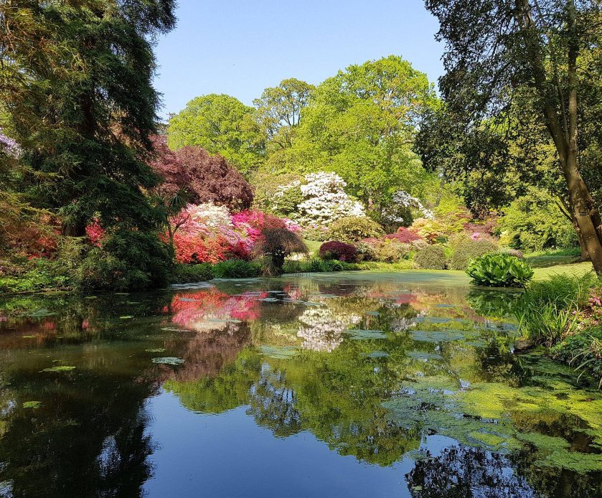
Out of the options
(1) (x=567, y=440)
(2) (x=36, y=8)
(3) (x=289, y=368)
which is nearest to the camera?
(1) (x=567, y=440)

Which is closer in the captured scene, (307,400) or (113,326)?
(307,400)

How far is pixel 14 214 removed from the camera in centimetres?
554

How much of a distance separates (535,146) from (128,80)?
31.7 feet

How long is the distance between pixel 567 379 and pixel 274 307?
5.16m

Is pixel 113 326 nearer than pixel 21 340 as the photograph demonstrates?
No

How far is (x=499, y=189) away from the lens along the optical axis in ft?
26.3

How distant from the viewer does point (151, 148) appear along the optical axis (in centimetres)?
1169

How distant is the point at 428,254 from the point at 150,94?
1676 cm

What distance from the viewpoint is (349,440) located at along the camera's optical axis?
262cm

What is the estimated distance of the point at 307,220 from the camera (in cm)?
2606

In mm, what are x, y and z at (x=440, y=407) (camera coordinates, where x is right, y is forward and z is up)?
(1102, 3172, -1258)

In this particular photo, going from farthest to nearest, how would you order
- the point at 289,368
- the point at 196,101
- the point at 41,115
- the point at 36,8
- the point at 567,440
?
the point at 196,101, the point at 41,115, the point at 36,8, the point at 289,368, the point at 567,440

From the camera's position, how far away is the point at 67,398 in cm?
316

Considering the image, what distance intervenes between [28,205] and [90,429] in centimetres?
473

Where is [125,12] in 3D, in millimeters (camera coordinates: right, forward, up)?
(-4668, 10641, 6278)

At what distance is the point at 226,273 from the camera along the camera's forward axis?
15.4 metres

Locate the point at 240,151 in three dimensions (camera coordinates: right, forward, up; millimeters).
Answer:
(-5617, 36906, 9020)

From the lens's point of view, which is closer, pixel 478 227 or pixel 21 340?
pixel 21 340

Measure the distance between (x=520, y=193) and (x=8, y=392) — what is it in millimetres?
8464

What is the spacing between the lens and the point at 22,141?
243 inches

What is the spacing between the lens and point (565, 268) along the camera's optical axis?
45.7 ft

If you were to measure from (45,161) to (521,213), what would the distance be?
67.4 ft
